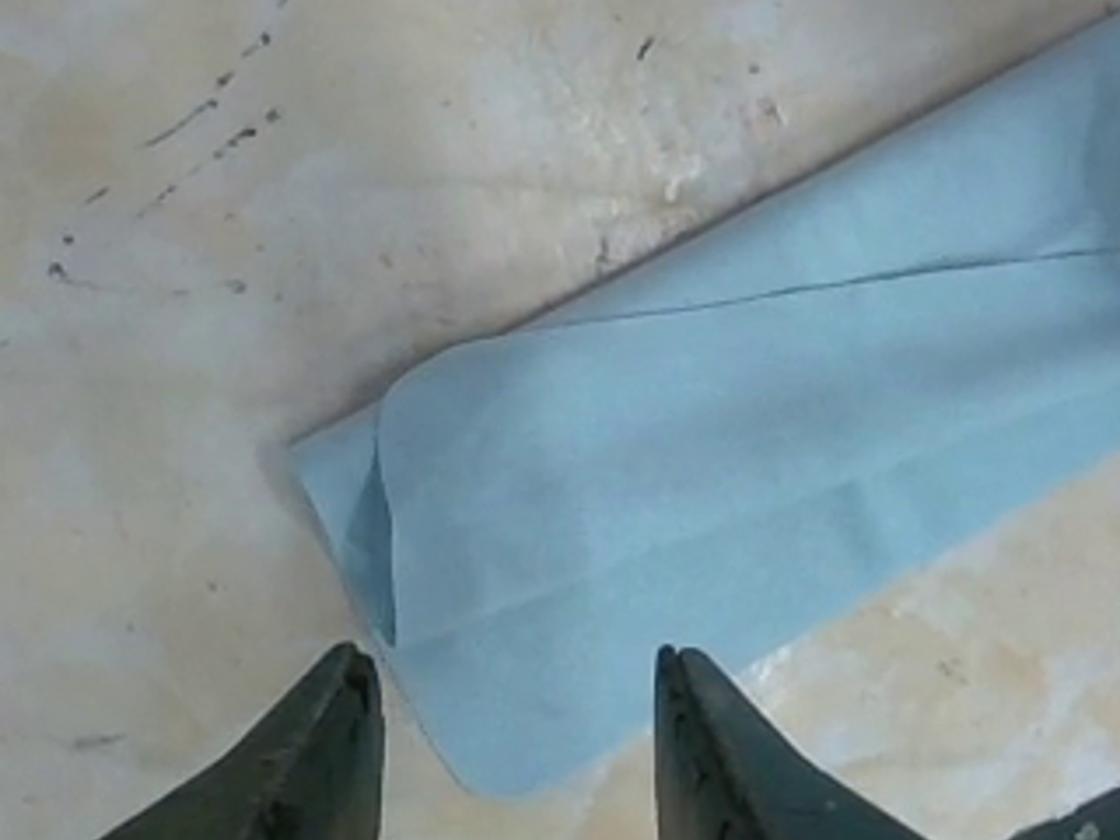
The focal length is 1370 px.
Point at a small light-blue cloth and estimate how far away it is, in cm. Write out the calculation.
Pixel: (862, 369)
Opposite edges: (712, 227), (898, 572)
Span in the image = √((898 − 712)² + (572 − 227)²) = 392 px
Real span ≈ 5.8 cm
Depth = focal length × real span / span in the image = 1370 × 5.8 / 392 = 20.3 cm
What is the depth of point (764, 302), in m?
0.188
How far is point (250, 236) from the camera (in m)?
0.169
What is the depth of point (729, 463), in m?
0.191
